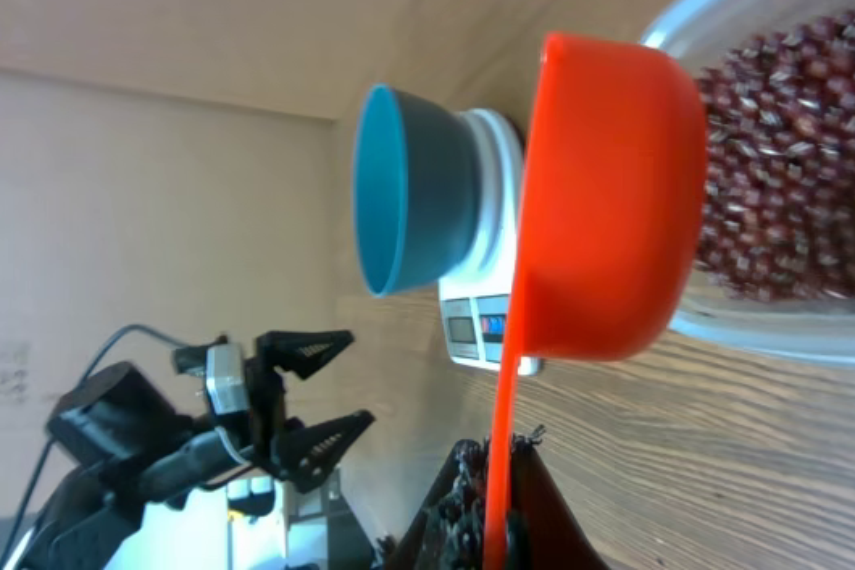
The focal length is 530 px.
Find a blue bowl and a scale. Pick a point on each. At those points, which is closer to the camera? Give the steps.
Blue bowl: at (417, 167), depth ~ 35.0 cm
Scale: at (476, 281), depth ~ 44.0 cm
Depths: 35.0 < 44.0
Closer: blue bowl
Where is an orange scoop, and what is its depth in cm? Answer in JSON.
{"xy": [613, 188], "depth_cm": 9.2}
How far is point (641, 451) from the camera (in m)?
0.30
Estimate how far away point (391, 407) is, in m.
0.78
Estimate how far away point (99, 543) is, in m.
0.42
